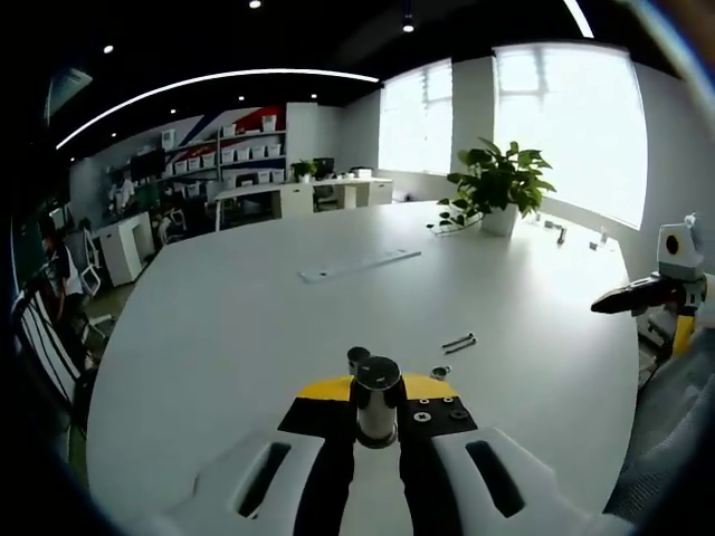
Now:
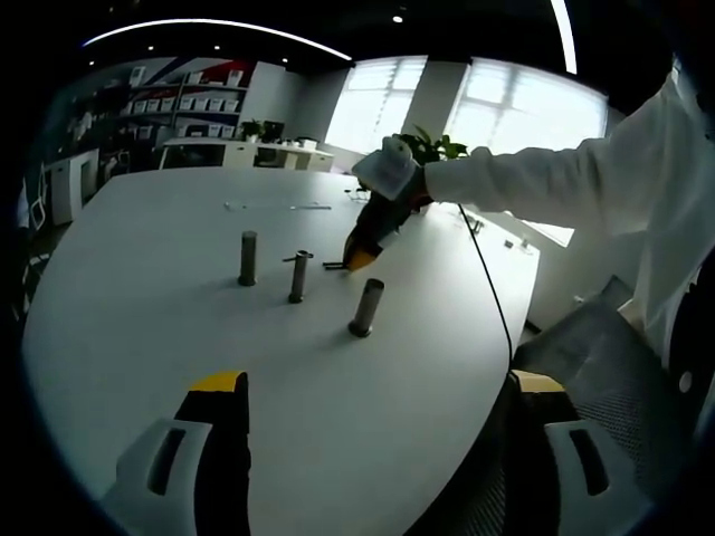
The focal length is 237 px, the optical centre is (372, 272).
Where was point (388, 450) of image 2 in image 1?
out of view
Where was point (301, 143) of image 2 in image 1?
[355, 174]
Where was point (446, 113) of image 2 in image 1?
[490, 113]
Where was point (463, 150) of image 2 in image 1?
[536, 155]
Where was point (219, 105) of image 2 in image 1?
[262, 152]
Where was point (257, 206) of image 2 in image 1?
[338, 268]
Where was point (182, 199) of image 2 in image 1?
[246, 271]
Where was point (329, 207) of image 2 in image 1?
[418, 252]
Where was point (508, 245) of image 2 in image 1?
[593, 246]
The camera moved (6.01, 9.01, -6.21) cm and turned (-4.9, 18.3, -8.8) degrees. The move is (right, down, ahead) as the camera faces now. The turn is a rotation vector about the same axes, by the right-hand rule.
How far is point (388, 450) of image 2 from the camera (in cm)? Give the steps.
Same point in image 1: out of view, so can't triangulate
Estimated depth ≈ 14.9 cm
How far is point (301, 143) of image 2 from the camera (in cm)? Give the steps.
Same point in image 1: (355, 174)
Lens distortion: too large to triangulate
Estimated depth ≈ 339.0 cm
